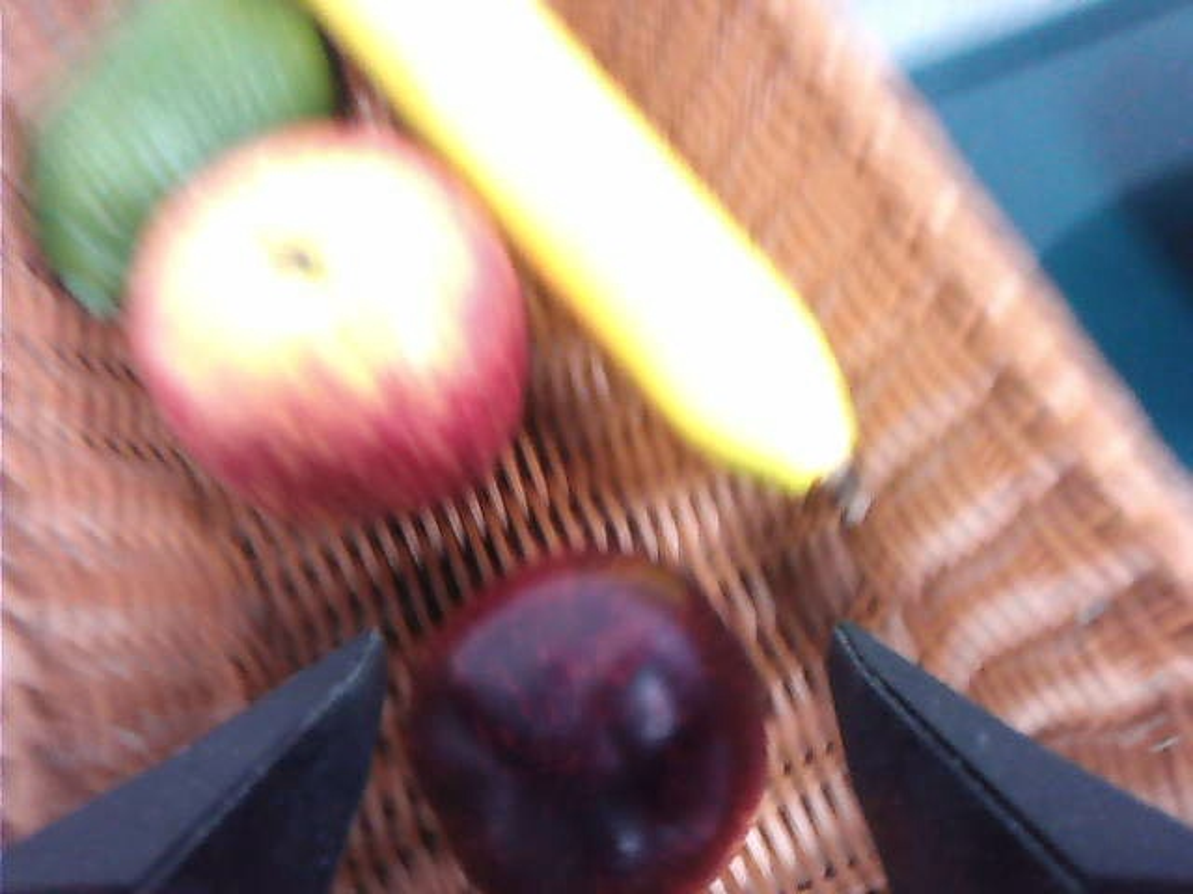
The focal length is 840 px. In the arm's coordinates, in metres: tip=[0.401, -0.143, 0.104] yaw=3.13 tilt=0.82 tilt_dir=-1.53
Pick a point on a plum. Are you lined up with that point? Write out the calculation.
Plum: at (593, 725)
Spot straight below the gripper: (619, 659)
Offset right in the image ≈ -0.004 m
Offset up in the image ≈ -0.009 m
Image right, in the arm's axes = (cos(yaw), sin(yaw)) = (cos(3.13), sin(3.13)) = (-1.000, 0.012)
Image up, in the arm's axes = (-sin(yaw), cos(yaw)) = (-0.012, -1.000)
Move = offset right × image right + offset up × image up = -0.004 × (-1.000, 0.012) + (-0.009) × (-0.012, -1.000) = (0.004, 0.009) m
New position = tip + move = (0.401, -0.143) + (0.004, 0.009) = (0.405, -0.134) m
Distance to move = √(0.004² + 0.009²) = 0.010 m
Lined up (within 0.02 m)? 0.010 < 0.02, so yes
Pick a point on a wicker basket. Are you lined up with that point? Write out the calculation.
Wicker basket: at (968, 557)
Spot straight below the gripper: (619, 659)
Offset right in the image ≈ 0.068 m
Offset up in the image ≈ 0.027 m
Image right, in the arm's axes = (cos(yaw), sin(yaw)) = (cos(3.13), sin(3.13)) = (-1.000, 0.012)
Image up, in the arm's axes = (-sin(yaw), cos(yaw)) = (-0.012, -1.000)
Move = offset right × image right + offset up × image up = 0.068 × (-1.000, 0.012) + 0.027 × (-0.012, -1.000) = (-0.068, -0.026) m
New position = tip + move = (0.401, -0.143) + (-0.068, -0.026) = (0.333, -0.169) m
Distance to move = √((-0.068)² + (-0.026)²) = 0.073 m
Lined up (within 0.02 m)? 0.073 ≥ 0.02, so no
